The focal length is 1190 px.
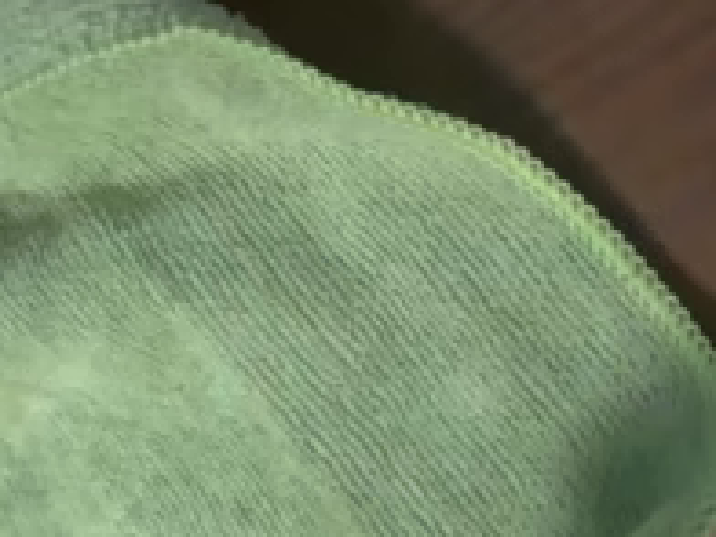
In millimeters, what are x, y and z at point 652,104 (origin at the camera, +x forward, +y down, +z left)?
(198, -26, -46)

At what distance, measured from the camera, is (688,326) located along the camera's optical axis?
0.19m

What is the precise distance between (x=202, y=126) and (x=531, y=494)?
89 millimetres

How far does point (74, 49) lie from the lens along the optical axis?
7.50 inches

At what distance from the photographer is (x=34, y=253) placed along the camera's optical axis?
232 millimetres

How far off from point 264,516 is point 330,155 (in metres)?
0.07

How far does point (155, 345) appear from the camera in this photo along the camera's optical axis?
0.751ft

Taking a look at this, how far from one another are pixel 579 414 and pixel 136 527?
0.312 feet

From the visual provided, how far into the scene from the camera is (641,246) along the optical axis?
20.0 centimetres

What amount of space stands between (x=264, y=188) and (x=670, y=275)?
0.241ft

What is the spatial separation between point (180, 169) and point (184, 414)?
0.05 metres

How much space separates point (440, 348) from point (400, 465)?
2.3 cm

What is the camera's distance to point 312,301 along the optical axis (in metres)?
0.22

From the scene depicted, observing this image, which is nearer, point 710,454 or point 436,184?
point 710,454

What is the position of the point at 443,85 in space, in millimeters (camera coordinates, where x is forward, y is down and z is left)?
(210, -32, -14)

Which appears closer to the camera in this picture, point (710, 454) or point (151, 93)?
point (710, 454)

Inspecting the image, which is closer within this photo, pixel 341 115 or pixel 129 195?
pixel 341 115

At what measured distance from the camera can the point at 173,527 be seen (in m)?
0.24

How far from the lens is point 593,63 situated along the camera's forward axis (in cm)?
20.0

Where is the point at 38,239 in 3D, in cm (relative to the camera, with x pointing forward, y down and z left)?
(23.2, -0.6, 6.4)

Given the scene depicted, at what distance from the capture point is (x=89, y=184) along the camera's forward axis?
0.23 metres
